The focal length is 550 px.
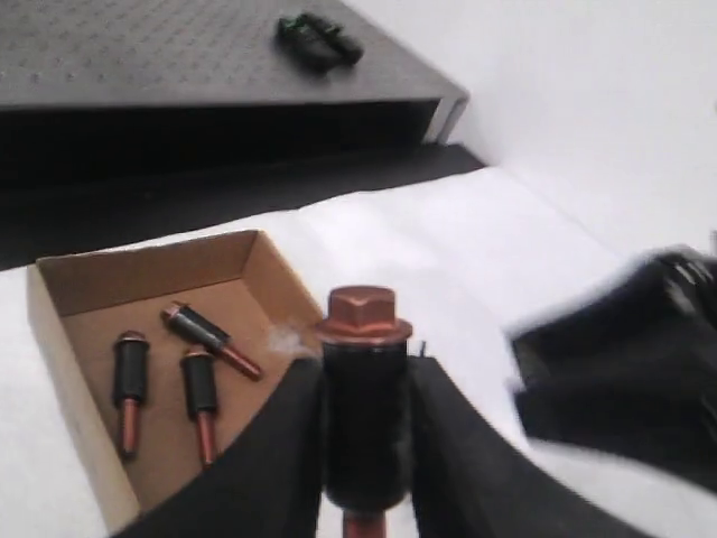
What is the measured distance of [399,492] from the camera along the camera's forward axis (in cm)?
10.4

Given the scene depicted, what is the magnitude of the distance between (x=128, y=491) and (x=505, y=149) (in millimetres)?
542

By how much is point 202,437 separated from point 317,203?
25.6 cm

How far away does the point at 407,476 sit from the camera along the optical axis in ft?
0.343

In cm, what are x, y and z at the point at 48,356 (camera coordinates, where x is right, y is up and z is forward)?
(-17.3, -6.2, 31.2)

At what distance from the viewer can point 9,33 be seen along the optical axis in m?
0.441

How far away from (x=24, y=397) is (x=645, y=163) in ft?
1.802

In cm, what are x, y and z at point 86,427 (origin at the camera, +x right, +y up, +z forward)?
(-13.0, -8.7, 26.6)

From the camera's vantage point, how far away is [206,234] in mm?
428

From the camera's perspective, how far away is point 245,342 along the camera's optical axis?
37.6cm

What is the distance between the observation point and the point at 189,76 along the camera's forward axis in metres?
0.483

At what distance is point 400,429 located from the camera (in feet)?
0.337

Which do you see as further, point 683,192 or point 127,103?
point 683,192

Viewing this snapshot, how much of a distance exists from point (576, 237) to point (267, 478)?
62.4 cm

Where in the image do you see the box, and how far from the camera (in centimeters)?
(156, 275), 36.8 centimeters

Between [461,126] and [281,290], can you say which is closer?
[281,290]

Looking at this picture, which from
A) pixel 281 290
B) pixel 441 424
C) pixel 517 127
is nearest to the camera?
pixel 441 424

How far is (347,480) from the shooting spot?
0.335ft
